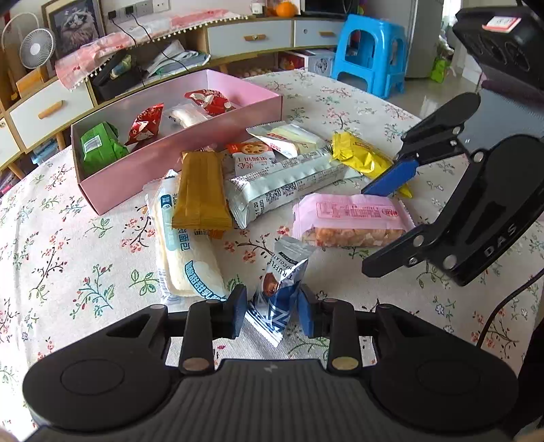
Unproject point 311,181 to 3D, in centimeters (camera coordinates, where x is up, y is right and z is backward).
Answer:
(4.5, 3.7, -22.0)

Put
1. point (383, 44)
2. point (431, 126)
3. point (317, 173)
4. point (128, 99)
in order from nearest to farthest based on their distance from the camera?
point (431, 126)
point (317, 173)
point (128, 99)
point (383, 44)

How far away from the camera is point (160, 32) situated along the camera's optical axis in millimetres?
721

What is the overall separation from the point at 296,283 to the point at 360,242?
3.03 inches

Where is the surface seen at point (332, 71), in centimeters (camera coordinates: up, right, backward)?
(94.3, 37.2, -125.2)

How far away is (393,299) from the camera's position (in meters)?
0.165

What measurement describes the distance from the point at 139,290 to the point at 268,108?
9.62 inches

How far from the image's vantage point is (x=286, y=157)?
265 mm

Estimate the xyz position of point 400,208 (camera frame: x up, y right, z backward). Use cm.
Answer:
(2.0, 11.4, -20.0)

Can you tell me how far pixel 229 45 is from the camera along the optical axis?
932 mm

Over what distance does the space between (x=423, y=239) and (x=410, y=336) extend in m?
0.066

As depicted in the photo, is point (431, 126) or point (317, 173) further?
point (317, 173)

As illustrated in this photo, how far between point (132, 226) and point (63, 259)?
0.278 ft

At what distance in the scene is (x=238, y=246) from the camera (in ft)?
0.653

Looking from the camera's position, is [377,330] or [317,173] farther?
[317,173]

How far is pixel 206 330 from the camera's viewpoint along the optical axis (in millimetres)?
77

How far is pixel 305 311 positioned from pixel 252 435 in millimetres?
75

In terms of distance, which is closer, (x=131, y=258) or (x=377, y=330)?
(x=377, y=330)

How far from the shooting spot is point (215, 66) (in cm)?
99.8

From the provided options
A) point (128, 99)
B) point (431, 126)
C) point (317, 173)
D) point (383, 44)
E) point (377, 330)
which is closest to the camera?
point (377, 330)

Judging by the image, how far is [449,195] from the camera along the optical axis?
0.770ft

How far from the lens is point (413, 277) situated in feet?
0.577

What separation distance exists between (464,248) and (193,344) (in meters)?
0.126
